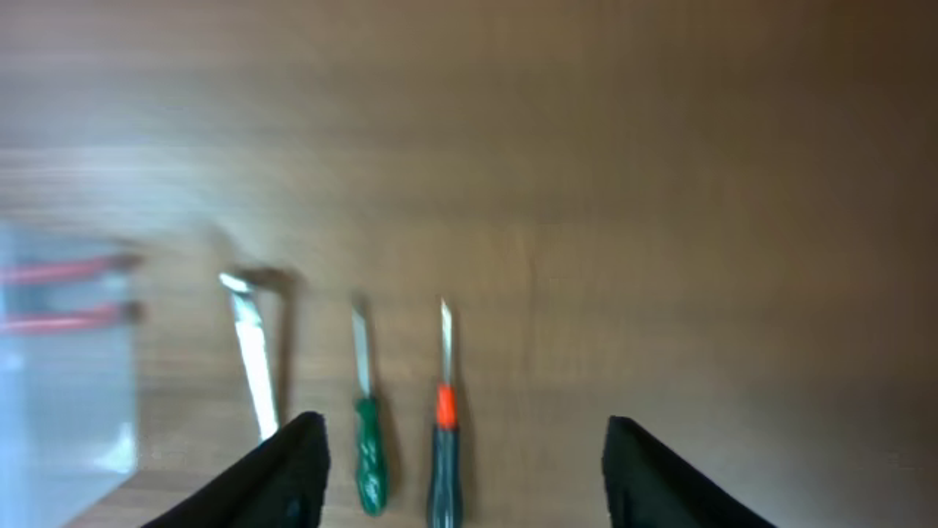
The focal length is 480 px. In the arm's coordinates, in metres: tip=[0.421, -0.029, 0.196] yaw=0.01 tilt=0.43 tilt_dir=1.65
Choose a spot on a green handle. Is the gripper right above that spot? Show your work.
Green handle: at (373, 467)
Where the gripper would land: (477, 318)
Error right in the picture: about -0.063 m
Error up in the picture: about -0.091 m
Picture right, in the arm's axes = (cos(yaw), sin(yaw)) = (cos(0.01), sin(0.01)) = (1.000, 0.010)
Picture up, in the arm's axes = (-sin(yaw), cos(yaw)) = (-0.010, 1.000)
Move = error right * picture right + error up * picture up = -0.063 * (1.000, 0.010) + (-0.091) * (-0.010, 1.000) = (-0.062, -0.092) m
New position = tip + move = (0.421, -0.029) + (-0.062, -0.092) = (0.359, -0.121) m
Length of the move = sqrt((-0.062)^2 + (-0.092)^2) = 0.111 m
Lined up (within 0.02 m)? 0.111 >= 0.02, so no
